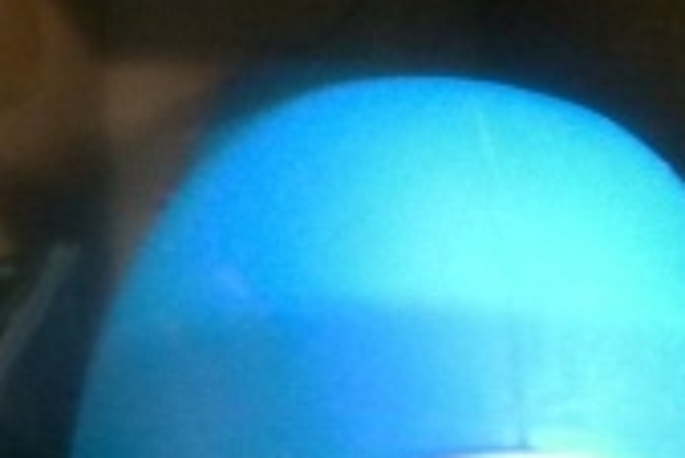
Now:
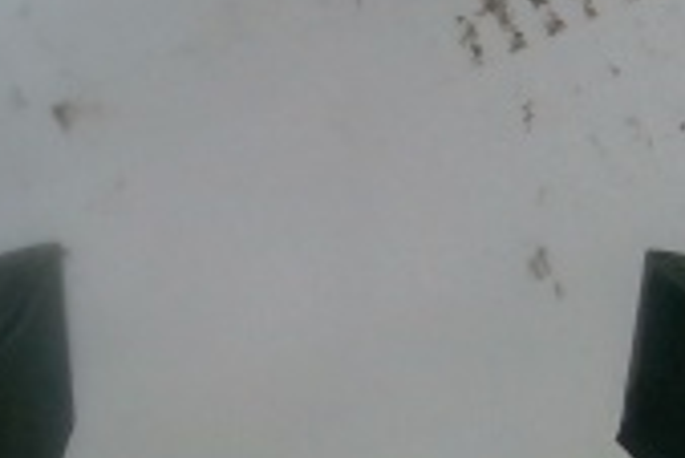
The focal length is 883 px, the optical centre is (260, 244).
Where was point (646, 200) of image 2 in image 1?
out of view
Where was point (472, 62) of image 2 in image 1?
out of view
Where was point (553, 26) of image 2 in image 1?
out of view
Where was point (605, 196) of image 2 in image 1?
out of view
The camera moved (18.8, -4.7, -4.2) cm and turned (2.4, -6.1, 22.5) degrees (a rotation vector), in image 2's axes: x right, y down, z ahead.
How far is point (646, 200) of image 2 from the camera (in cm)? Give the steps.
Match in image 1: out of view, so can't triangulate
Estimated depth ≈ 25.7 cm
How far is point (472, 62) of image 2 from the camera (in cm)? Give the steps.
Match in image 1: out of view, so can't triangulate
Estimated depth ≈ 24.9 cm
